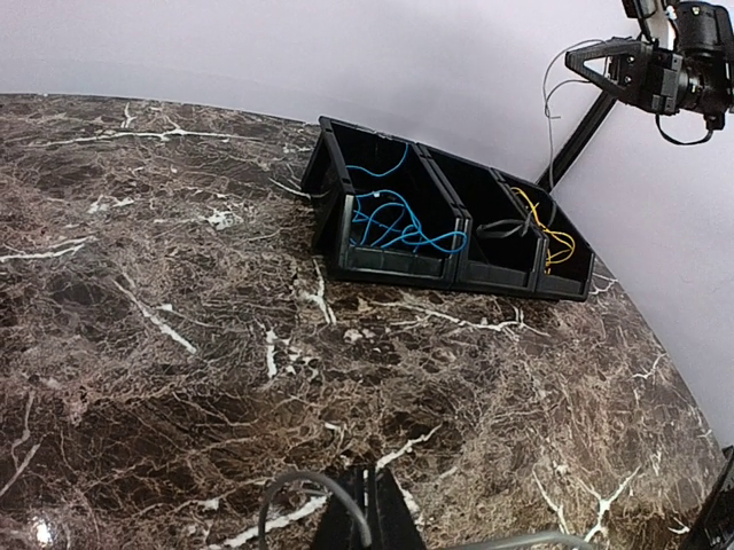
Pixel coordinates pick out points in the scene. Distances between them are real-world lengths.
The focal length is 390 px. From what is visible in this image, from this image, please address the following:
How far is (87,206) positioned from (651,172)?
0.931 m

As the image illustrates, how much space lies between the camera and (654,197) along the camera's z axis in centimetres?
63.7

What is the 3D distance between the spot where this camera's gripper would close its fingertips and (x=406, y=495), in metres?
0.169

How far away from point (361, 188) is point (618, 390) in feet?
1.347

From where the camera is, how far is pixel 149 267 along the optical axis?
274 mm

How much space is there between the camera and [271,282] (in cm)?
31.5

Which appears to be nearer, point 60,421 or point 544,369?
point 60,421

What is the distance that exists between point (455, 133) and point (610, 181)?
1.245ft

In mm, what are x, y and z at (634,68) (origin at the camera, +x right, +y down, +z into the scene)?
(265, -199, 274)

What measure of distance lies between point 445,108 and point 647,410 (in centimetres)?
58.5

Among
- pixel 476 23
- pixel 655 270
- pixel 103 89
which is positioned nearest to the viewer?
pixel 103 89

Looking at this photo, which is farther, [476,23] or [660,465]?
[476,23]

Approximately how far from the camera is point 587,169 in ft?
2.565

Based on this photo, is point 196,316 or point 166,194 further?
point 166,194

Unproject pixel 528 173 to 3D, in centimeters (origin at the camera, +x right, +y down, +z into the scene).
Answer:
(40.1, -24.2, 84.5)

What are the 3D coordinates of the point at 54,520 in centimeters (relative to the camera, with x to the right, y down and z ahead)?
(-15.9, 12.8, 13.6)

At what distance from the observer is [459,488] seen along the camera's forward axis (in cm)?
24.8

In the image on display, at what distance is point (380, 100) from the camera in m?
0.601

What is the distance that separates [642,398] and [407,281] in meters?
0.384

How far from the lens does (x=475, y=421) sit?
297 mm

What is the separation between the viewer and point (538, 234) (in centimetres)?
40.7

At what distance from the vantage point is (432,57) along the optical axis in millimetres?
564

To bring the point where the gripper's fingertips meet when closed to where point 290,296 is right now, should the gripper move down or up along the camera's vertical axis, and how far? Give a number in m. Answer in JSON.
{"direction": "up", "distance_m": 0.038}

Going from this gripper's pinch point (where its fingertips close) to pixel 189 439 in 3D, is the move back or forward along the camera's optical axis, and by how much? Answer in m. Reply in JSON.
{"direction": "forward", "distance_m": 0.112}

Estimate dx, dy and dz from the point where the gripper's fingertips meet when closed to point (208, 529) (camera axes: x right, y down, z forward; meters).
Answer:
(-0.083, 0.083, 0.080)

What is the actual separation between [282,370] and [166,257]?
13.0cm

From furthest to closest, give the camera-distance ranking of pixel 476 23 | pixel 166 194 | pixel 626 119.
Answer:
pixel 626 119, pixel 476 23, pixel 166 194
